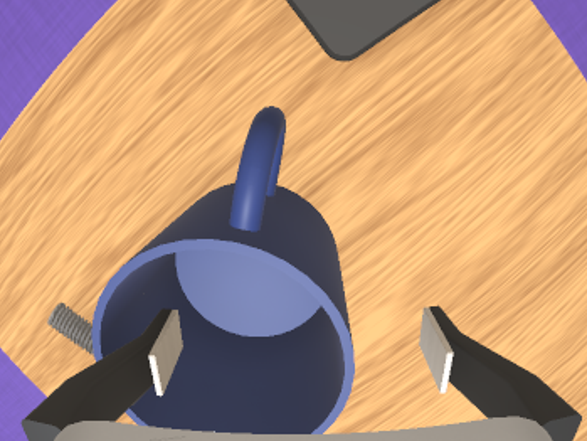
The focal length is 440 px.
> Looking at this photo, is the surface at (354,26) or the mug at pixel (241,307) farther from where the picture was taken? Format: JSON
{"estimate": "mug at pixel (241,307)"}
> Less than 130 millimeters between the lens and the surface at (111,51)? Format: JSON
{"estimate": false}
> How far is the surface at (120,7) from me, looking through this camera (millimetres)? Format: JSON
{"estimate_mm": 189}
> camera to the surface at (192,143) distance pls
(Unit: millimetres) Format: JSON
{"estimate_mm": 205}
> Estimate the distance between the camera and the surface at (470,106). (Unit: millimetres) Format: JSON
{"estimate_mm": 195}
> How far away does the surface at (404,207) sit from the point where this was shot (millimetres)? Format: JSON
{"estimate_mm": 209}
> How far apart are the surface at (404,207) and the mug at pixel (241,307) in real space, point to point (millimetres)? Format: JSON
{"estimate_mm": 95}
